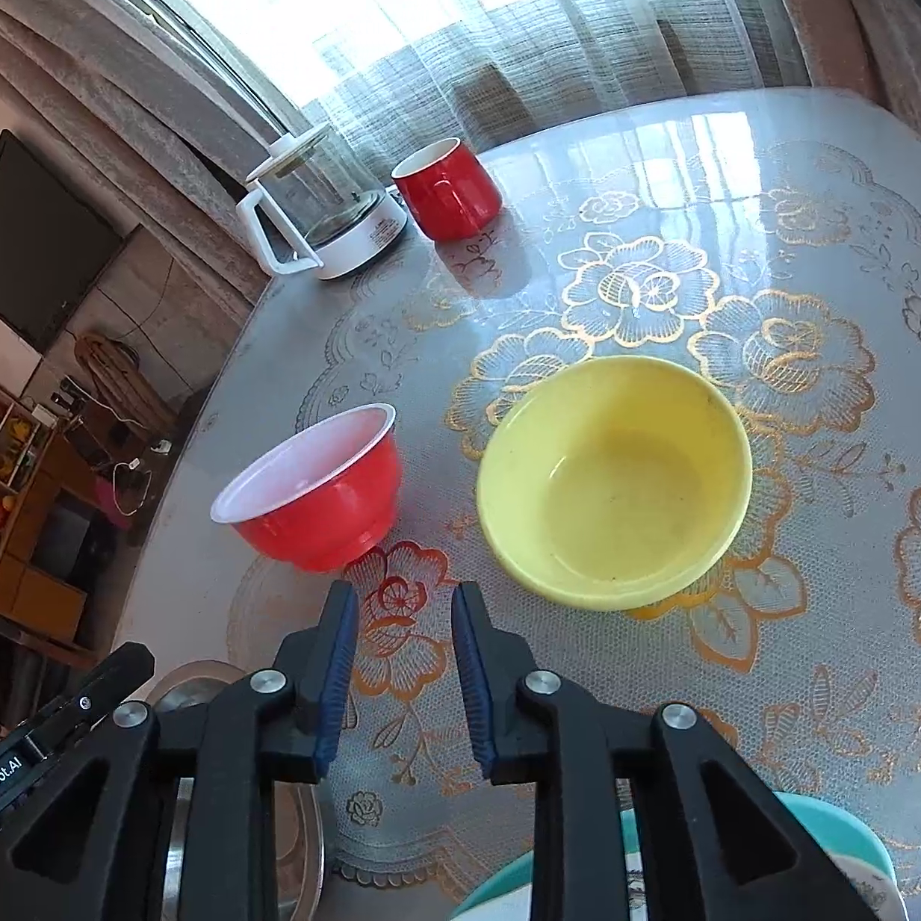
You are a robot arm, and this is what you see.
Q: The red bowl @ (316, 501) — depth in cm?
A: Depth: 20.8cm.
Q: How far away from the viewer does the yellow bowl @ (615, 480) sit in cm?
A: I'd say 20.7cm.
Q: Would you mind estimating how wide the red bowl @ (316, 501) is in cm?
A: Roughly 8.9cm.
Q: Work out how far the red bowl @ (316, 501) is from the yellow bowl @ (615, 480). [cm]
A: I'd say 14.3cm.
